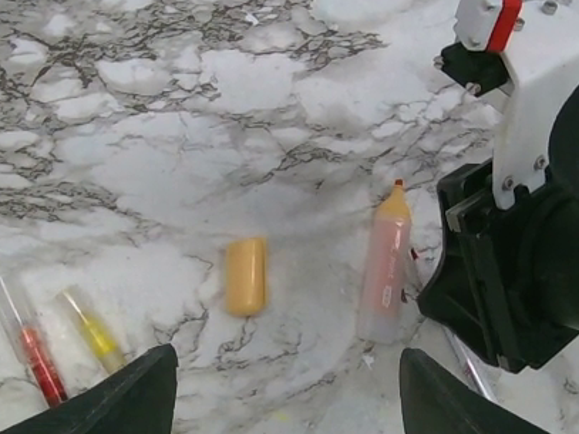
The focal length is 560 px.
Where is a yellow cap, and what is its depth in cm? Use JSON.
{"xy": [243, 276], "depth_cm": 30.2}
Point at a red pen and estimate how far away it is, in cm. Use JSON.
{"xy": [27, 343], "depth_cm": 27.4}
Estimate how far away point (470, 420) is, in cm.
9.3
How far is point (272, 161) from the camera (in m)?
0.337
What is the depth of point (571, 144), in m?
0.147
